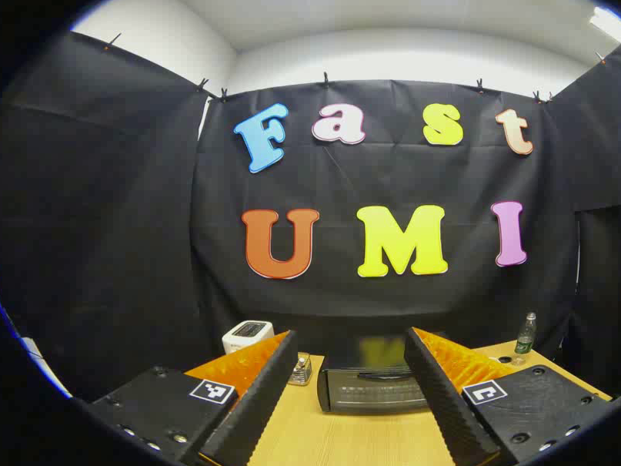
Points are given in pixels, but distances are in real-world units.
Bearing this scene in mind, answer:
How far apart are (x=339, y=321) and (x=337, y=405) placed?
15.93 inches

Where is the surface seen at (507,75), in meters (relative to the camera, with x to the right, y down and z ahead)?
(1.042, -1.027, 0.751)

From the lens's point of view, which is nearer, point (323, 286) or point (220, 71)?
point (323, 286)

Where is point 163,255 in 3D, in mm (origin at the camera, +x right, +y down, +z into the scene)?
(-555, 96, 797)

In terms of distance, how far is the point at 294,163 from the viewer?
937 millimetres

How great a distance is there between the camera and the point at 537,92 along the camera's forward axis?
2.136ft

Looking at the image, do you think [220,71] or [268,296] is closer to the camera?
[268,296]

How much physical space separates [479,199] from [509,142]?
0.366m

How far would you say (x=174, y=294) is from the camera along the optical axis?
2.650 feet

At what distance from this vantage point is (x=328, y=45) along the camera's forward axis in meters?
1.062

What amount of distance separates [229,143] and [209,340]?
3.170 ft

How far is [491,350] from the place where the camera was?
1.911 feet

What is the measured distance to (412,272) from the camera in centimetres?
78.6

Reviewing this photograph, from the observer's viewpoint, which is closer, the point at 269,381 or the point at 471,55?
the point at 269,381

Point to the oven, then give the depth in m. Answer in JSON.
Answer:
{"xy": [371, 391], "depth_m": 0.401}

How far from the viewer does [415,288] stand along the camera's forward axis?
0.772 metres

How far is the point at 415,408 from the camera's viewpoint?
0.377m

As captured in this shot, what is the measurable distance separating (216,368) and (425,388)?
10.2cm
